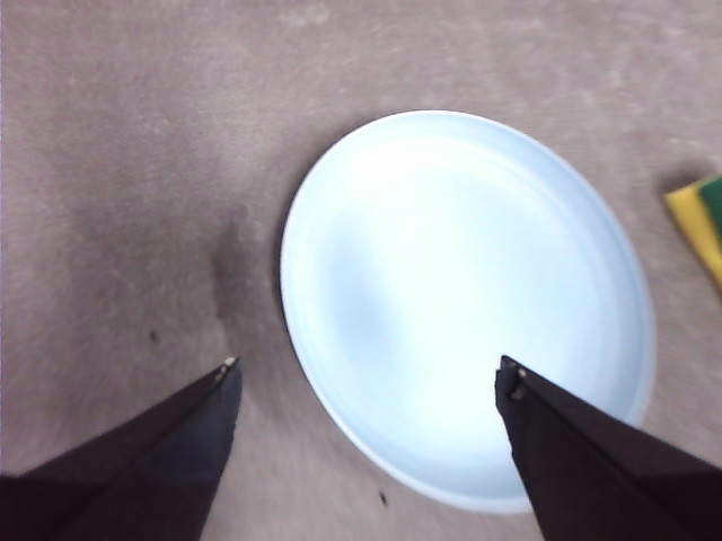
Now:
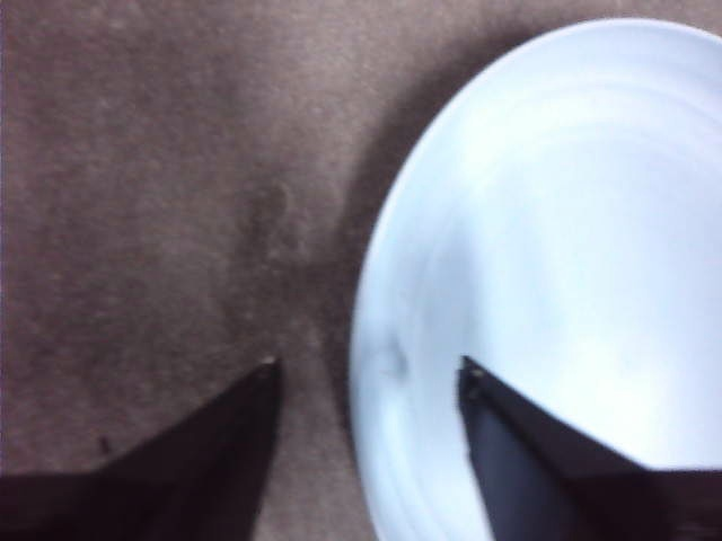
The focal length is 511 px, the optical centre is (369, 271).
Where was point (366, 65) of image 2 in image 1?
[289, 144]
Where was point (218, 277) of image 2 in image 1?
[211, 251]
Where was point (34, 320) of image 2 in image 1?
[114, 272]
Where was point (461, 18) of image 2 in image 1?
[343, 118]
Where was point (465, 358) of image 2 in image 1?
on the gripper
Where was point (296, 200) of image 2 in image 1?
[253, 211]
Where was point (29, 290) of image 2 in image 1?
[112, 257]
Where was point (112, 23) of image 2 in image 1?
[153, 129]
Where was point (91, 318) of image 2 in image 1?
[144, 271]
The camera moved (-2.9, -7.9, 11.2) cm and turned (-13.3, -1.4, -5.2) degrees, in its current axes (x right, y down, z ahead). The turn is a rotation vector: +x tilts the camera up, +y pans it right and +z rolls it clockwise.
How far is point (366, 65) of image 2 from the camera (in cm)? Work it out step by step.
Same point in image 1: (289, 144)
Lens distortion: small
Corrected for the turn = (289, 144) rotated by (13.3, 1.4, 5.2) degrees = (314, 2)
Disparity in y = 2 − 65 = -63 px
Pixels from centre = 2 − 271 = -269 px
Depth = (focal length × move down − pixels from centre × move ahead) / disparity = (511 × (-7.9) − (-269) × 11.2) / (-63) = (-4036.9 − (-3012.8)) / (-63) = -1024.1 / (-63) = 16.3 cm
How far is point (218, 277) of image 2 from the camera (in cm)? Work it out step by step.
Same point in image 1: (211, 251)
Lens distortion: small
Corrected for the turn = (211, 251) rotated by (13.3, 1.4, 5.2) degrees = (227, 115)
Disparity in y = 115 − 277 = -162 px
Pixels from centre = 115 − 271 = -156 px
Depth = (focal length × move down − pixels from centre × move ahead) / disparity = (511 × (-7.9) − (-156) × 11.2) / (-162) = (-4036.9 − (-1747.2)) / (-162) = -2289.7 / (-162) = 14.1 cm
